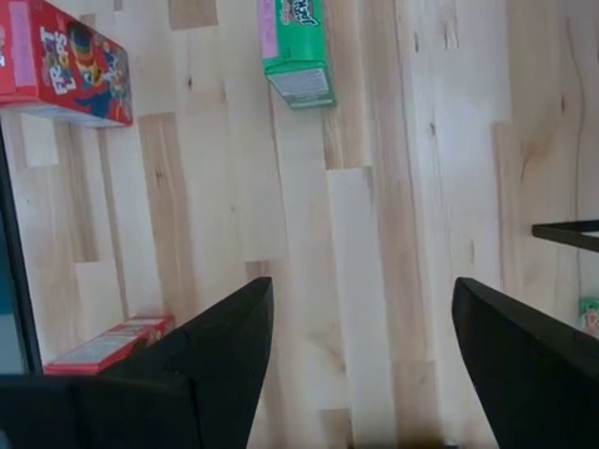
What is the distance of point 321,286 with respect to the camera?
1.292 feet

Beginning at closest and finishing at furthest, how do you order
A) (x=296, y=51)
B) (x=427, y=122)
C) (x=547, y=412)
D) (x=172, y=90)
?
(x=547, y=412) → (x=296, y=51) → (x=427, y=122) → (x=172, y=90)

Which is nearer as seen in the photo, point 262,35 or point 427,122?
point 262,35

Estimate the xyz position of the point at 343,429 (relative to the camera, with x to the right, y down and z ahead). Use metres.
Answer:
(0.046, 0.209, 0.404)

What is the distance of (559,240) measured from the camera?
1.013ft

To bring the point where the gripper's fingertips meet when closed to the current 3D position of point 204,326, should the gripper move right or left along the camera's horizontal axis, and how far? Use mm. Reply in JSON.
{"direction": "left", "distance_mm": 36}

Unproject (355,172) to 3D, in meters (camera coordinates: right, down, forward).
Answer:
(0.053, -0.049, 0.380)

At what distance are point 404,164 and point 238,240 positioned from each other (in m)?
0.18

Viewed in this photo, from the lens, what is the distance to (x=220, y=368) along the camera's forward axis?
2.65 inches

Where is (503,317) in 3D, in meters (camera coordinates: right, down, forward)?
(0.041, 0.019, 0.077)

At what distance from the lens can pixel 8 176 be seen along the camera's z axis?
426 millimetres

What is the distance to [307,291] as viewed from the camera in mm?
396

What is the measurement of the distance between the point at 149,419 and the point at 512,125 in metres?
0.39

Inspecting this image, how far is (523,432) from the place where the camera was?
0.233 ft

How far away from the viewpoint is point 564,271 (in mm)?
362

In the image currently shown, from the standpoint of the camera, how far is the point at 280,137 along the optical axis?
38.6cm

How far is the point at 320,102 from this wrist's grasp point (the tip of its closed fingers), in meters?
0.28

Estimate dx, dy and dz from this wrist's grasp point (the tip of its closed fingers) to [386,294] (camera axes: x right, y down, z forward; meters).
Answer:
(0.067, 0.049, 0.278)

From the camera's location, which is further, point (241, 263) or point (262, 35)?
point (241, 263)

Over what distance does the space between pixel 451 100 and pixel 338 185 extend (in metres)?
0.13

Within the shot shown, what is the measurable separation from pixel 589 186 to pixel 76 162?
0.49 meters

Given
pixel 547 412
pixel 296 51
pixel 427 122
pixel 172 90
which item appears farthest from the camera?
pixel 172 90

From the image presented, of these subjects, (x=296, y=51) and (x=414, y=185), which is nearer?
(x=296, y=51)

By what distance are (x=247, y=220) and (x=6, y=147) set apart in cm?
25.7

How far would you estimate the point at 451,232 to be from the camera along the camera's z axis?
14.68 inches

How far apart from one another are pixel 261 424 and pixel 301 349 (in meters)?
0.09

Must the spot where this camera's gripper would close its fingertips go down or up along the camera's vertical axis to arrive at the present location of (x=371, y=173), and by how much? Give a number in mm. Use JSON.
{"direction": "up", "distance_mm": 67}
